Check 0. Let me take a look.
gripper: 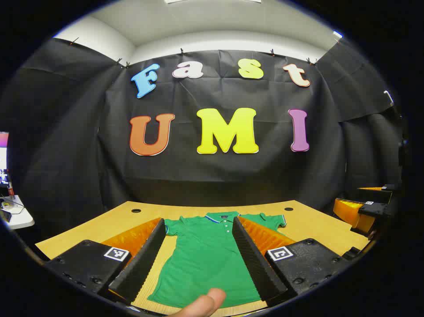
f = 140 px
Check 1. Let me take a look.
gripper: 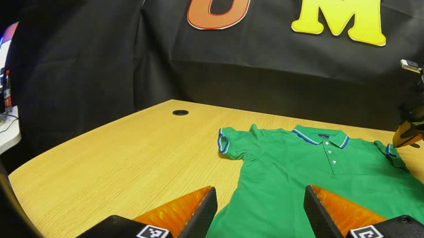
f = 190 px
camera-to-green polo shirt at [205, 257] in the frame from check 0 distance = 303 millimetres
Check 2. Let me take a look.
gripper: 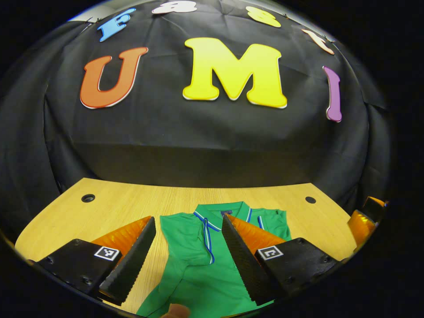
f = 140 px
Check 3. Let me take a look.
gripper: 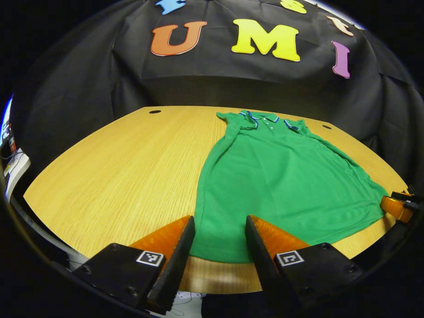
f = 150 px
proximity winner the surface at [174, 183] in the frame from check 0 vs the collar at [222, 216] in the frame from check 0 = the collar at [222, 216] in the frame from check 0
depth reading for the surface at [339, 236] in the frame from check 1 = 57 millimetres
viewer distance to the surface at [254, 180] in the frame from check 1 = 269 millimetres
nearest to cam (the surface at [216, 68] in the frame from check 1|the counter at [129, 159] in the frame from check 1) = the counter at [129, 159] in the frame from check 1
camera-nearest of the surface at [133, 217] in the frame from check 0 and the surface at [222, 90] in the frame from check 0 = the surface at [133, 217] in the frame from check 0
